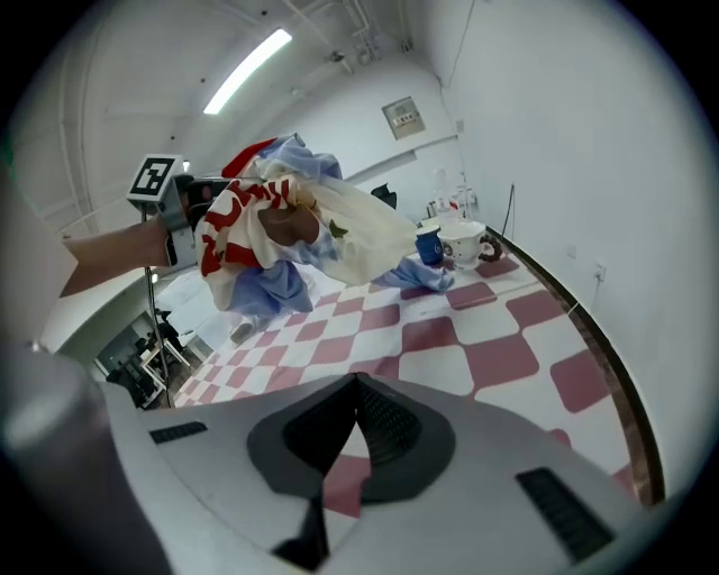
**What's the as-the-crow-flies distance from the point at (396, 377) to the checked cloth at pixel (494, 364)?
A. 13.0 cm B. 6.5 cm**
A. 13.0 cm

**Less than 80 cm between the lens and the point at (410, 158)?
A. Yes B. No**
B. No

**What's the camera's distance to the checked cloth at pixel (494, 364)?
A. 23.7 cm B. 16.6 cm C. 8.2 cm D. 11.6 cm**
B. 16.6 cm

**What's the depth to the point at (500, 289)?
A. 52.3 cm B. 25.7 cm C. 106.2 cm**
B. 25.7 cm

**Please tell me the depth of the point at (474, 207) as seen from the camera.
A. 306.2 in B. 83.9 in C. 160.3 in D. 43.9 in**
B. 83.9 in

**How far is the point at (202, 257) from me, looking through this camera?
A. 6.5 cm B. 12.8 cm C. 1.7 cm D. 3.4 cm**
B. 12.8 cm

